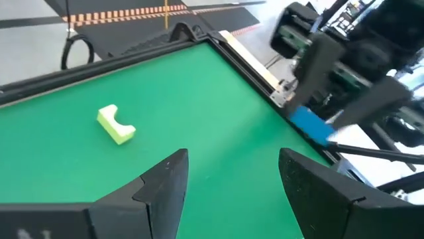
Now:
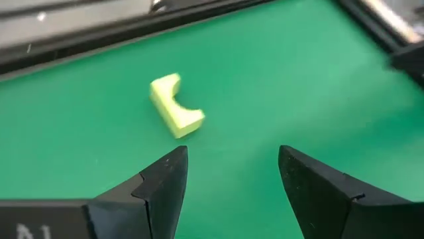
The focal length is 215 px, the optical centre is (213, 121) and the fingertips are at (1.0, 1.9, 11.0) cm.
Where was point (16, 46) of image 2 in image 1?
out of view
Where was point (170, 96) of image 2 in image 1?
[112, 118]
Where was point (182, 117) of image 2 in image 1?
[121, 130]
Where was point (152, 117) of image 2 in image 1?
[99, 132]
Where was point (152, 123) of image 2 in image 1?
[100, 136]
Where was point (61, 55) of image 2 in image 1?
[25, 95]
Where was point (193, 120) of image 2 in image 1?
[129, 132]
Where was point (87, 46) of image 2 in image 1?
[43, 88]
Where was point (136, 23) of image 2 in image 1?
[79, 72]
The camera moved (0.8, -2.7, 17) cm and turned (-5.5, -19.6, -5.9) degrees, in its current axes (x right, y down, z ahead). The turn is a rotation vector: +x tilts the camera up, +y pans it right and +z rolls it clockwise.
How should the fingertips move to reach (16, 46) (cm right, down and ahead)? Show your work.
Same point in image 1: out of view, so can't triangulate
Estimated depth ≈ 22.0 cm
Right of the camera ≈ -20.4 cm
Down from the camera ≈ -7.8 cm
Offset = (right, down, depth) − fingertips = (-20.4, -7.8, 22.0) − (1.0, 1.9, 11.0) = (-21.4, -9.7, 11.0) cm
Is that point where the fingertips would close? no
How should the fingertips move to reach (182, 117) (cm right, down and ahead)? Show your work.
Same point in image 1: (121, 130)
Lens distortion: small, but there's too little parallax to triangulate reliably
Estimated depth ≈ 22.3 cm
Right of the camera = (x − centre x) × depth ÷ focal length = (182 − 213) × 22.3 ÷ 215 = -3.2 cm
Down from the camera = (y − centre y) × depth ÷ focal length = (117 − 121) × 22.3 ÷ 215 = -0.4 cm
Offset = (right, down, depth) − fingertips = (-3.2, -0.4, 22.3) − (1.0, 1.9, 11.0) = (-4.2, -2.3, 11.3) cm
Is that point where the fingertips would close? no
